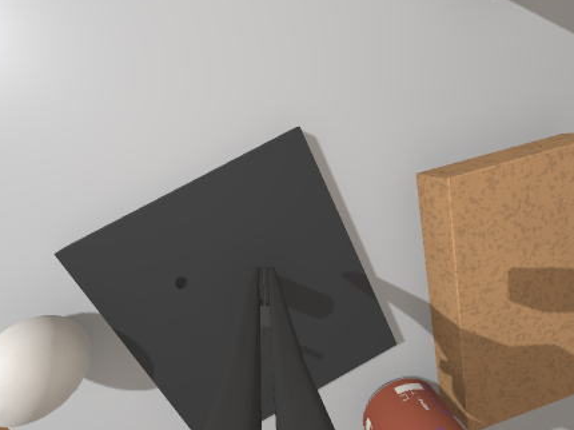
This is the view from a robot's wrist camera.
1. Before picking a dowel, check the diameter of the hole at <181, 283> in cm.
0.9
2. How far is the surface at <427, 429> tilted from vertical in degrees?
0
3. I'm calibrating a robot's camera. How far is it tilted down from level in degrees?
70
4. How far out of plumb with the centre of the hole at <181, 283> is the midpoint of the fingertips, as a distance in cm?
5.9
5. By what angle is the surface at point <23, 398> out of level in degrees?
23
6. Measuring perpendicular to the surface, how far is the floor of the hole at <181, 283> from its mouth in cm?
0.5
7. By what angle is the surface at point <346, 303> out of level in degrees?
0
